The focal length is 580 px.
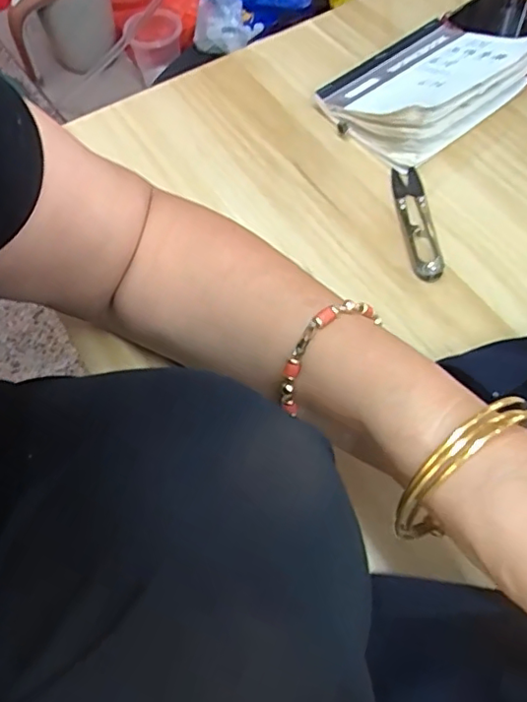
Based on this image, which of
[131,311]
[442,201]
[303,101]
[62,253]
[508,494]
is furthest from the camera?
[303,101]

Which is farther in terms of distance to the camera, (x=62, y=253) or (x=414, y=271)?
(x=414, y=271)

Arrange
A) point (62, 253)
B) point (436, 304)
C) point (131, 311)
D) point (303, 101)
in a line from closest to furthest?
point (62, 253) < point (131, 311) < point (436, 304) < point (303, 101)

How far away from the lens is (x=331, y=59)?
47.3 cm

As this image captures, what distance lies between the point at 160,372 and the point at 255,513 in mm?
62

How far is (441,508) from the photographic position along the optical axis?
18.8 cm

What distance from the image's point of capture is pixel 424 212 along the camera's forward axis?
1.273 feet

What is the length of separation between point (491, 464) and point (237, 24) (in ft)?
1.878

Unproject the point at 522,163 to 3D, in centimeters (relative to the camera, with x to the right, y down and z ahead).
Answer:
(18.2, -13.2, 41.1)

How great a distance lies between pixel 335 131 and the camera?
1.409ft

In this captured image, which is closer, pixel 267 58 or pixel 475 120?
pixel 475 120

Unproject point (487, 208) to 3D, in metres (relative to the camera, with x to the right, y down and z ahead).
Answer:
(0.149, -0.096, 0.391)

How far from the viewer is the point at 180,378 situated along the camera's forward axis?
0.211 m

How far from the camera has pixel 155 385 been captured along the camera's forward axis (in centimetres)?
21.3

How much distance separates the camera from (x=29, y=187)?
0.228m

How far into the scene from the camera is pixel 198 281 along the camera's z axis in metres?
0.271

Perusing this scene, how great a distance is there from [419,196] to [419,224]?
0.087 ft

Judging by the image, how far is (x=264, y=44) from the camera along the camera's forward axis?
49.0 cm

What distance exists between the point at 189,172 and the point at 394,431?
0.291 metres

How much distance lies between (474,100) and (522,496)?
1.076ft

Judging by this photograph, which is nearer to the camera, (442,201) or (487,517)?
(487,517)

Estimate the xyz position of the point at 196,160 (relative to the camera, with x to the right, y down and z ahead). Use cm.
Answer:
(-5.0, -14.0, 42.7)

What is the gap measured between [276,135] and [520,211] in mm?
180
